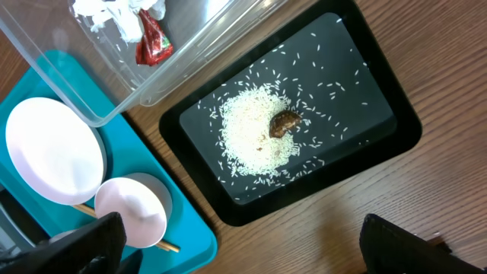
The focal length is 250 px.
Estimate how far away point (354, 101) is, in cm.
30.0
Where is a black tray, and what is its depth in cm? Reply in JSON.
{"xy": [370, 109], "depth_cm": 29.9}
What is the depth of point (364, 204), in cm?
33.7
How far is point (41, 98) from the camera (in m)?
0.374
